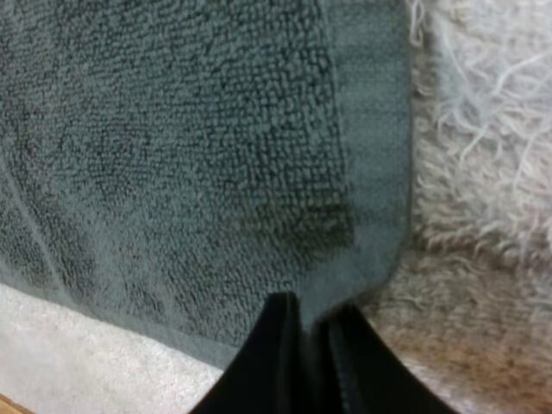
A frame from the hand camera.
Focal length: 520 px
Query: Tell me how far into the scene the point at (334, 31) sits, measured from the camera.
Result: about 113mm
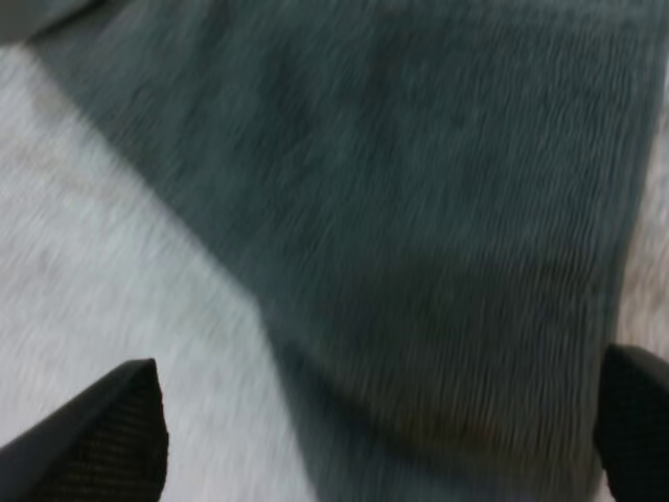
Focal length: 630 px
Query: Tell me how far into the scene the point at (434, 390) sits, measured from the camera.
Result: about 232mm
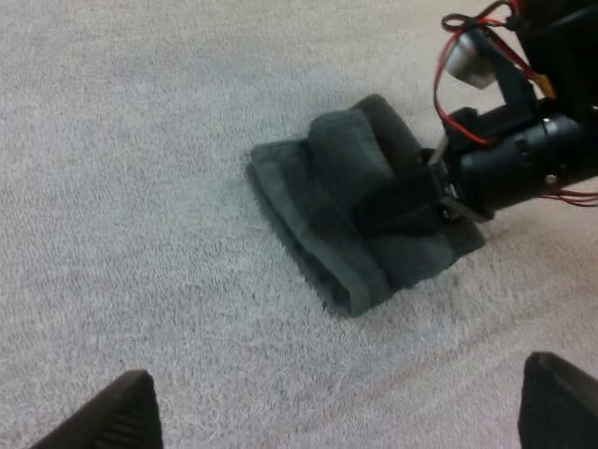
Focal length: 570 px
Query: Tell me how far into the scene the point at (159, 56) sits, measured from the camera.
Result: about 397mm
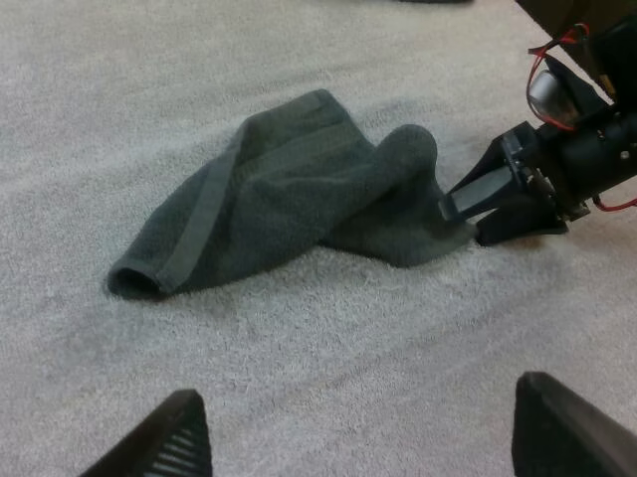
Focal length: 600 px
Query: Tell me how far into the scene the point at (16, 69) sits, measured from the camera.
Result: about 475mm
